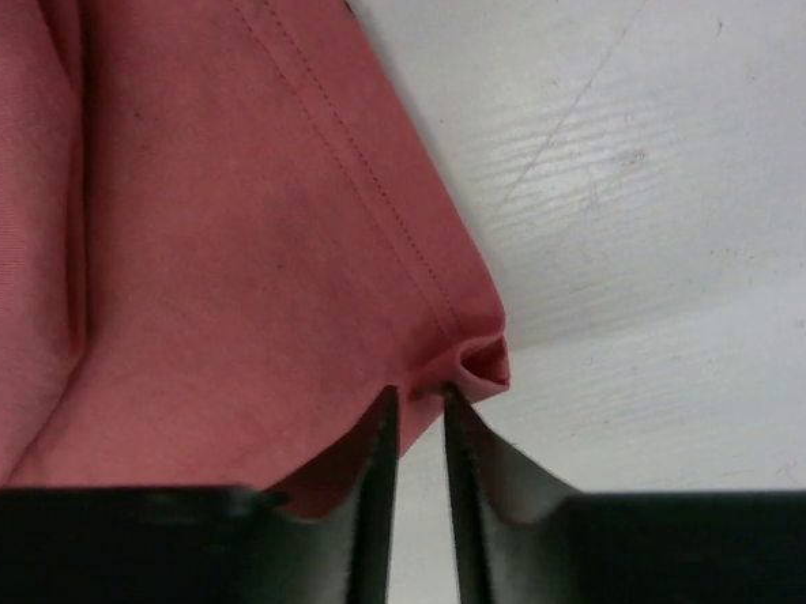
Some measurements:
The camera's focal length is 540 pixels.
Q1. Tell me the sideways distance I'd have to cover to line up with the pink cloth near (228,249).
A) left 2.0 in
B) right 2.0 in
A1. A)

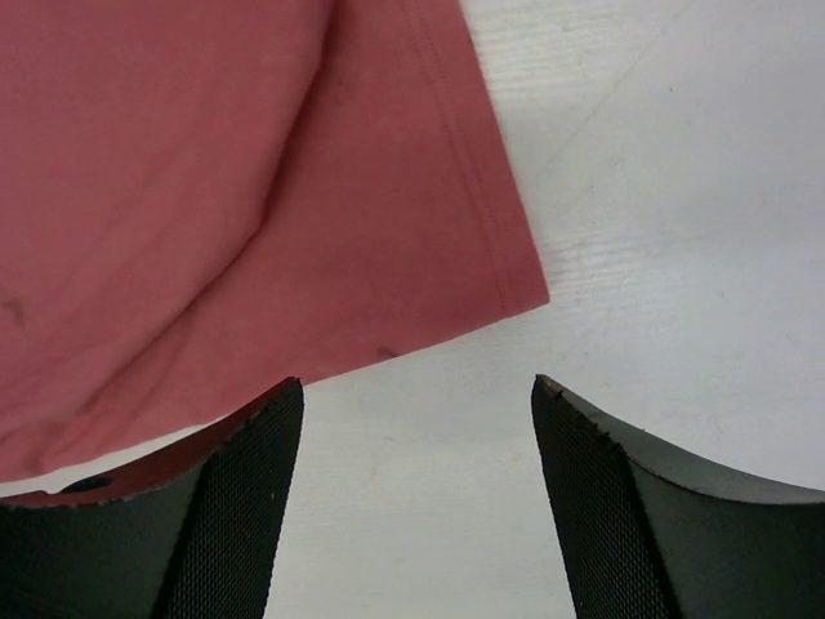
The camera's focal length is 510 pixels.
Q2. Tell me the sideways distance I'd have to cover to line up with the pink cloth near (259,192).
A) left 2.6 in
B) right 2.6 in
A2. A)

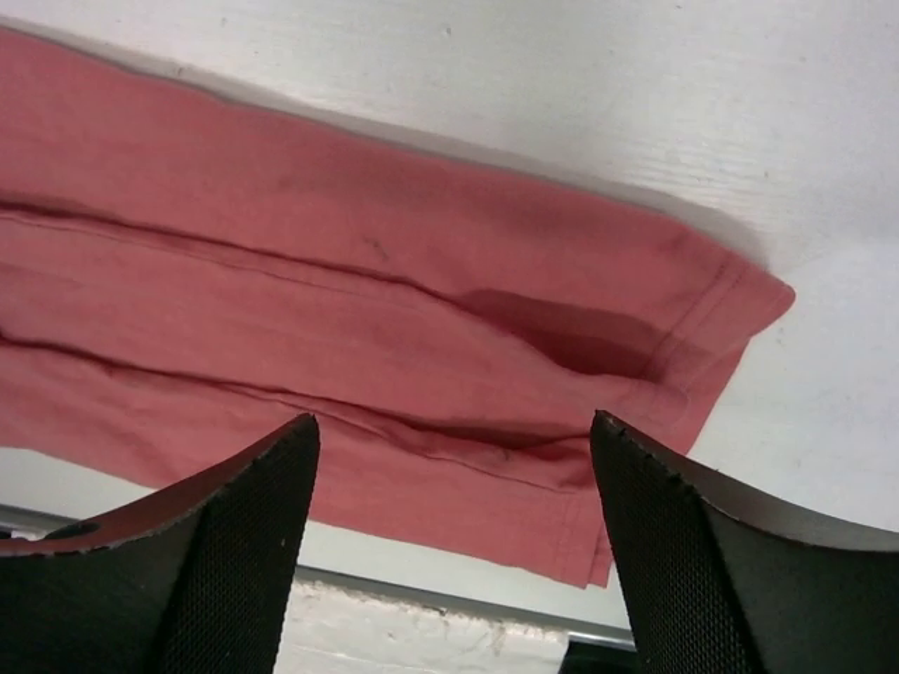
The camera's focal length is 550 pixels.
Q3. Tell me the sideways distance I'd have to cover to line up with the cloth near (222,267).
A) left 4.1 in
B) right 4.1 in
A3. A)

